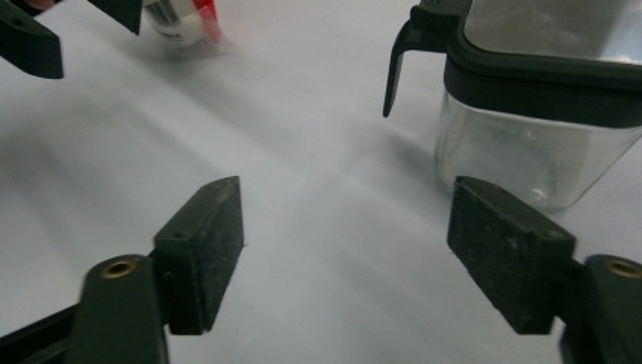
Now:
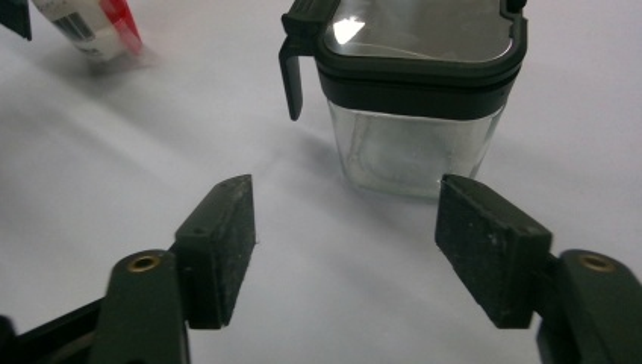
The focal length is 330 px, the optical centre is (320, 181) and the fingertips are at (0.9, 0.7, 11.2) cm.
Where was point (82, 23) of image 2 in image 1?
[171, 9]
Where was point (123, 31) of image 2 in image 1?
[207, 17]
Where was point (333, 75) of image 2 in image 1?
[465, 68]
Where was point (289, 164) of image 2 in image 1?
[374, 161]
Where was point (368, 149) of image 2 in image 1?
[462, 151]
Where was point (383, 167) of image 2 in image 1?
[477, 171]
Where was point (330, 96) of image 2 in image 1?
[452, 90]
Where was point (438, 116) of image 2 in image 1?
[573, 120]
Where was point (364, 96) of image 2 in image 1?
[489, 93]
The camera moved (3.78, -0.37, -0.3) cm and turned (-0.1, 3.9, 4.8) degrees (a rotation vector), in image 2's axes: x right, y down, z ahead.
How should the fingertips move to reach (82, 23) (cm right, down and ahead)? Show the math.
Match in image 1: (171, 9)
Lens distortion: small
Without the rotation = (171, 9) rotated by (0.1, -3.9, -4.8) degrees = (128, 17)
Disparity in x = 128 - 82 = 46 px
Pixels from centre = 128 - 320 = -192 px
Depth = (focal length * move right - pixels from centre * move ahead) / disparity = (330 * 3.78 - (-192) * (-0.3)) / 46 = (1247.4 - 57.6) / 46 = 1189.8 / 46 = 25.9 cm
Right of the camera ~ -18.9 cm
Down from the camera ~ -12.5 cm
Offset = (right, down, depth) - fingertips = (-18.9, -12.5, 25.9) - (0.9, 0.7, 11.2) = (-19.8, -13.2, 14.7) cm
Would the fingertips close on that exact spot? no
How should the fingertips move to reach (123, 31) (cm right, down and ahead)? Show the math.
Match in image 1: (207, 17)
Lens distortion: small
Without the rotation = (207, 17) rotated by (0.1, -3.9, -4.8) degrees = (167, 23)
Disparity in x = 167 - 123 = 44 px
Pixels from centre = 167 - 320 = -153 px
Depth = (focal length * move right - pixels from centre * move ahead) / disparity = (330 * 3.78 - (-153) * (-0.3)) / 44 = (1247.4 - 45.9) / 44 = 1201.5 / 44 = 27.3 cm
Right of the camera ~ -16.5 cm
Down from the camera ~ -12.6 cm
Offset = (right, down, depth) - fingertips = (-16.5, -12.6, 27.3) - (0.9, 0.7, 11.2) = (-17.4, -13.3, 16.1) cm
Would the fingertips close on that exact spot? no
